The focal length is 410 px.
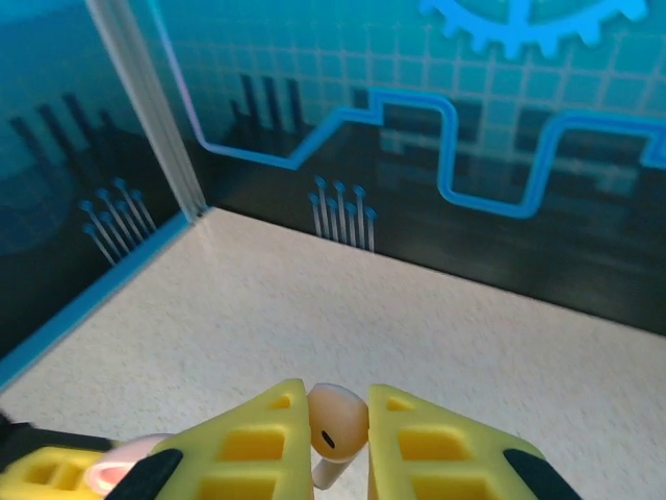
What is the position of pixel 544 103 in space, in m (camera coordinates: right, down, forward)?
(0.233, -0.166, 0.447)

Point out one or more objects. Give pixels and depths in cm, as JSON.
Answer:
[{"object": "pink earbud", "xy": [335, 422], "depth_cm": 8.6}]

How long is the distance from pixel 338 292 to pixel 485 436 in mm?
610

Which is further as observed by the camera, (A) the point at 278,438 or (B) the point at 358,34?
(B) the point at 358,34

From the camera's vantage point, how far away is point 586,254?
1.759 feet

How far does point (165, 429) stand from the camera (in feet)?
1.750

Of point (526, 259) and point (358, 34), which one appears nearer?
point (358, 34)

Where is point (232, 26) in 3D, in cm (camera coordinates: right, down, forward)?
(-14.7, -32.7, 58.2)

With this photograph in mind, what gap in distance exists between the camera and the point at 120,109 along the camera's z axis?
28.36 inches

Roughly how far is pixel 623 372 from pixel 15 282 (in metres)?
0.903

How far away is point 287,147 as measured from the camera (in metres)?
0.680

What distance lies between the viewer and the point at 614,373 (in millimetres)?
524

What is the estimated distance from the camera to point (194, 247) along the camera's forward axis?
79.9 centimetres

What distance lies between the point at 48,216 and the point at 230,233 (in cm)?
30.5

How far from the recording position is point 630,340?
55.6 cm

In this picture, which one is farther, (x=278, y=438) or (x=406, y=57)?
(x=406, y=57)

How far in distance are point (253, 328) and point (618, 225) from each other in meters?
0.518

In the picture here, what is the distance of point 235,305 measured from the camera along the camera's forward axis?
2.225 feet
